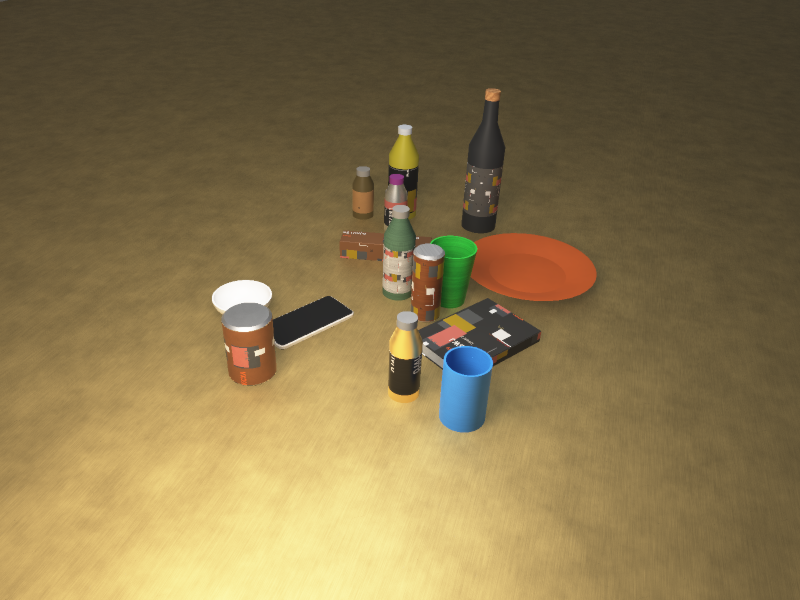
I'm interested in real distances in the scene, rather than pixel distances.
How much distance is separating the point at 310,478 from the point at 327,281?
48.8 centimetres

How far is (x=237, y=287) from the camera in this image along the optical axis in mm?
1217

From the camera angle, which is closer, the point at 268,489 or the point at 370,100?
the point at 268,489

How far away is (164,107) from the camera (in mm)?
2110

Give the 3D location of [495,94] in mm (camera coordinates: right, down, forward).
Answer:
(189, -407, 1332)

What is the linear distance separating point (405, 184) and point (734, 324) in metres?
0.71

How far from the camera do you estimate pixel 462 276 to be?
46.60 inches

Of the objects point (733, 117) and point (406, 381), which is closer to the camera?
point (406, 381)

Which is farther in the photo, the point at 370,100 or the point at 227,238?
the point at 370,100

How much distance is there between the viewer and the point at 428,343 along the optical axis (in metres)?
1.10

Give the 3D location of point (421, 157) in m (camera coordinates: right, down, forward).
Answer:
(0.059, -0.390, 1.837)

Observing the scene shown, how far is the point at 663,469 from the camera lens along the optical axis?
0.92m

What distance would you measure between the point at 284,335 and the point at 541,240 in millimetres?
603

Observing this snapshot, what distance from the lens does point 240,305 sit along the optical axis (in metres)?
1.01

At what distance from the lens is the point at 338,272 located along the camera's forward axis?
1317 millimetres

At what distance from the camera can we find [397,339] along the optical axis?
957 mm

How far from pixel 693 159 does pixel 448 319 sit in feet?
3.72
